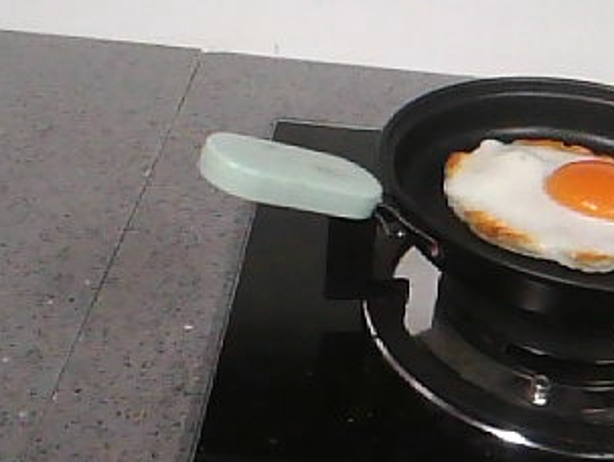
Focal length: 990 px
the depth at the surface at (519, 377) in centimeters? 40 cm
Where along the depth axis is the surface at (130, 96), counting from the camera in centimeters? 62 cm
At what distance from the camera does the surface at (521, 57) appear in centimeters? 67 cm
